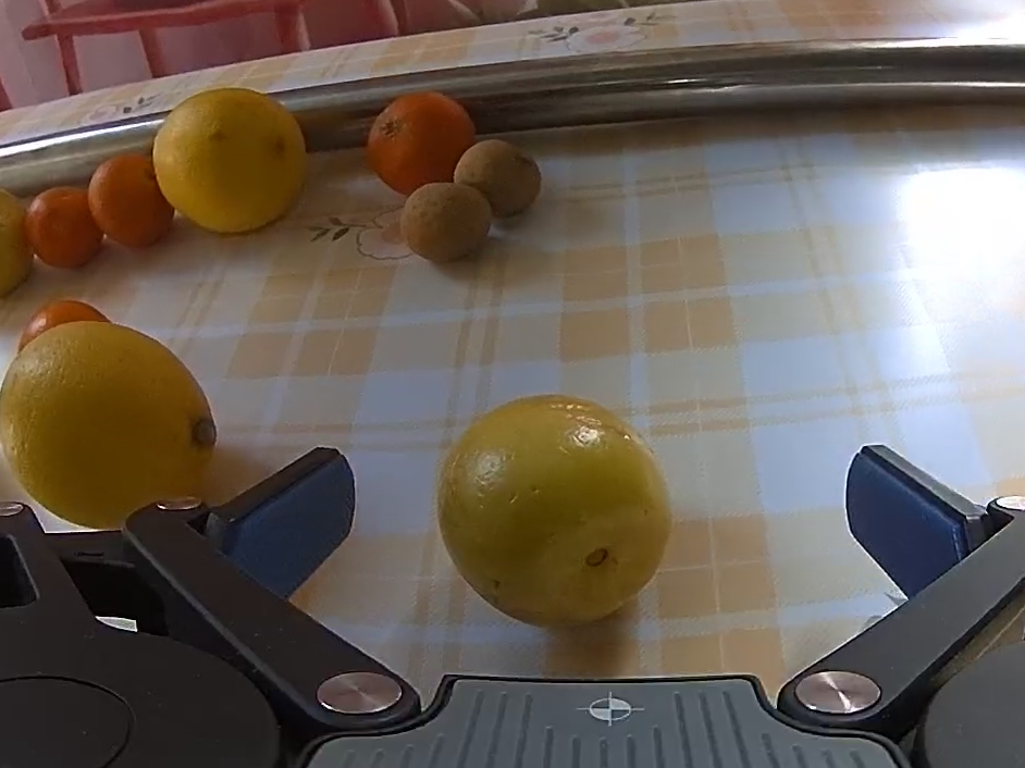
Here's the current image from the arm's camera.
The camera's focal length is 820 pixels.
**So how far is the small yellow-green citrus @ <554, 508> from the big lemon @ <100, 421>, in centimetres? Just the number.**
11.2

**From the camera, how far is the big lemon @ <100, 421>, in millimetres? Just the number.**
163

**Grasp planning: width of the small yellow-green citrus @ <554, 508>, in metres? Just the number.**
0.047

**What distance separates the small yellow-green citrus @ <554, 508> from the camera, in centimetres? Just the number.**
14.1

